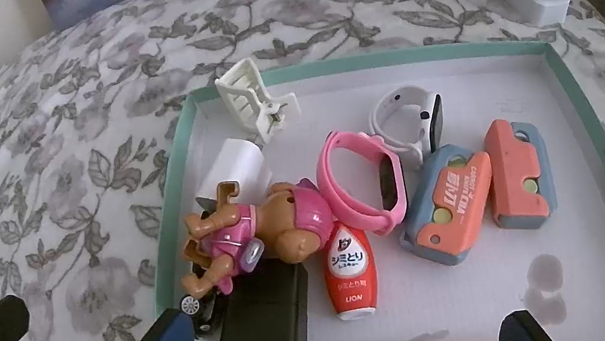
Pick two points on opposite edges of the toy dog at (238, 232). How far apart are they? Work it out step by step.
Actual size ≈ 7.9 cm
Edge pixels: (184, 256), (322, 196)
Apparent size = √((322 - 184)² + (256 - 196)²) = 150 px
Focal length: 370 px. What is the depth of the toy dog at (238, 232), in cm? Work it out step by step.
Depth = focal length × actual size / apparent size = 370 × 7.9 / 150 = 19.5 cm
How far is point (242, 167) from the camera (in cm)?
21.0
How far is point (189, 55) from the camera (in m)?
0.338
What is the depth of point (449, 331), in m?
0.193
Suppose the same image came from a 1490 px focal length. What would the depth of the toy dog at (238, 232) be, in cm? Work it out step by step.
Depth = focal length × actual size / apparent size = 1490 × 7.9 / 150 = 78.5 cm
